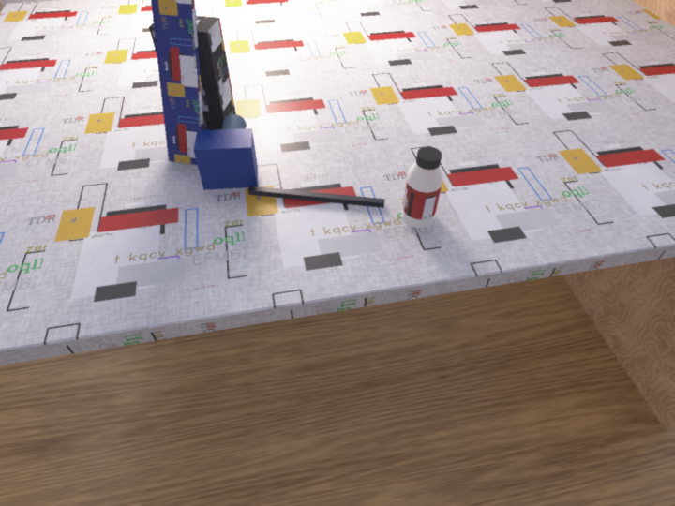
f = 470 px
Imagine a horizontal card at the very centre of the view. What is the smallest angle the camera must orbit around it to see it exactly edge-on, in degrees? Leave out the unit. 48
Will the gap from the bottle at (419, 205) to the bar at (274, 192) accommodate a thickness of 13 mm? yep
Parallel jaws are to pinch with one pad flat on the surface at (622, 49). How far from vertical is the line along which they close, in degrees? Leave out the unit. 0
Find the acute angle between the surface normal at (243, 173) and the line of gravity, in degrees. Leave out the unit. 90
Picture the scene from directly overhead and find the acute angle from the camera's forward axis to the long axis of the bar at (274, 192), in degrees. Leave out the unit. 83
